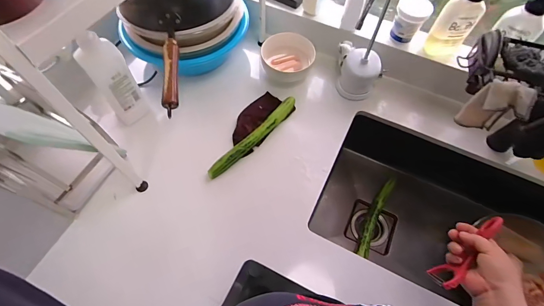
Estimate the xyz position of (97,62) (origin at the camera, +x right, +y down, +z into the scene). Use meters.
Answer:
(-0.358, -0.186, 0.593)

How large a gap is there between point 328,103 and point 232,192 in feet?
1.223

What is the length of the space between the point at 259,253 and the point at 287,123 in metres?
0.360

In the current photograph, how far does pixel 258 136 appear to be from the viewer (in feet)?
2.365

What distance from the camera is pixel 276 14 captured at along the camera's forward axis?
84.2 cm

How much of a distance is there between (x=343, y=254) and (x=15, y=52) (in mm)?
624

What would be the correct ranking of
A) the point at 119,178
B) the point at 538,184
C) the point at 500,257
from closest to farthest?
the point at 500,257
the point at 119,178
the point at 538,184

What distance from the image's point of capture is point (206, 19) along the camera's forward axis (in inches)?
28.20

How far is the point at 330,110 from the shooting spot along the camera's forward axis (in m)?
0.832

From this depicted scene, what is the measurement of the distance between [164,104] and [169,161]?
164mm

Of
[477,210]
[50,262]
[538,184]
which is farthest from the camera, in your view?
[477,210]

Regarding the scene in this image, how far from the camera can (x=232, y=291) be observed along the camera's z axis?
1.888 ft

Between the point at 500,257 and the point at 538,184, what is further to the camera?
the point at 538,184

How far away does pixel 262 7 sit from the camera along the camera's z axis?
0.798 m

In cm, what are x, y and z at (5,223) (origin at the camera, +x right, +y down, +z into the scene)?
(-60.7, 16.1, 65.0)

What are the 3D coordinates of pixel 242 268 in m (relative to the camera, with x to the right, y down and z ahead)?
(-0.061, 0.238, 0.602)

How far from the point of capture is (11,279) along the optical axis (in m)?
0.181

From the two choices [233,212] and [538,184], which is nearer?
[233,212]

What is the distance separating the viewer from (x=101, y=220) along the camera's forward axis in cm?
62.6

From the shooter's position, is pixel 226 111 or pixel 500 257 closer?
pixel 500 257

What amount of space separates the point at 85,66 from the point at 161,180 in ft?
0.948

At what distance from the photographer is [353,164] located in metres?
0.940

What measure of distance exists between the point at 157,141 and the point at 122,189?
155 millimetres
